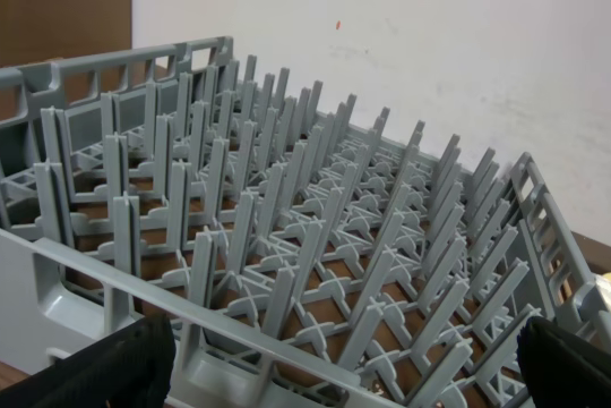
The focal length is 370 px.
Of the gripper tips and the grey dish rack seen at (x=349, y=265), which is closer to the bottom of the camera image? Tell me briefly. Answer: The gripper tips are nearer the bottom of the camera image than the grey dish rack seen at (x=349, y=265).
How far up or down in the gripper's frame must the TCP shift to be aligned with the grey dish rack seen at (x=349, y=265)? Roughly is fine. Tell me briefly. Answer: It's 5 inches down.
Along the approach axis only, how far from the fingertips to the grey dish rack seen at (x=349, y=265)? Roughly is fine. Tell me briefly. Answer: 9 inches forward.
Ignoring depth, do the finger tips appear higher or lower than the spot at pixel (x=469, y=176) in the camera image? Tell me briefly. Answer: The finger tips are lower in the camera image.
